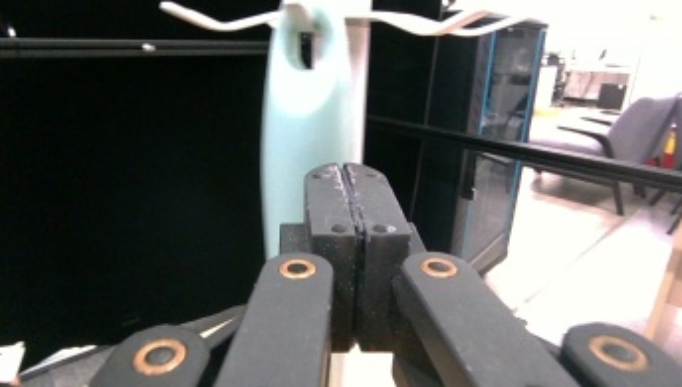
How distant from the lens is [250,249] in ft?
4.895

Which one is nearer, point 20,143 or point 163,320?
point 20,143

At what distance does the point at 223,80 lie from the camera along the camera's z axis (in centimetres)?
123.2

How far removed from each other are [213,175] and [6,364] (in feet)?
3.240

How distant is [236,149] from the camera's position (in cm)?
133.7

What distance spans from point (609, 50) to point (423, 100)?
3.725m

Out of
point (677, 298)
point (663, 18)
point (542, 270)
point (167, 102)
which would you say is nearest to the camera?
point (167, 102)

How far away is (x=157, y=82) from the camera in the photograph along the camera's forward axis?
1.109 meters

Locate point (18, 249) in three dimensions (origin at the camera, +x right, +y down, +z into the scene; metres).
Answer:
(-0.800, 0.138, 1.020)

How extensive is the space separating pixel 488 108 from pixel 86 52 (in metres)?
1.276

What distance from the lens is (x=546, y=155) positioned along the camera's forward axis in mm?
1055

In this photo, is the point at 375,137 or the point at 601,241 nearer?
the point at 375,137

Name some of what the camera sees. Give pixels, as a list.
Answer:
- handle (304, 129)

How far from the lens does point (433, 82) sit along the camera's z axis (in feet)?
4.576

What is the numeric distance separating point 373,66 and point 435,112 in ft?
0.828

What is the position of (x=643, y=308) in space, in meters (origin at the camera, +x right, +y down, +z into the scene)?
(1.234, 0.470, 1.831)

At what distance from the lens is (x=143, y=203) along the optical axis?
1193 mm

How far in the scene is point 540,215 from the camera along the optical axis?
9.070ft
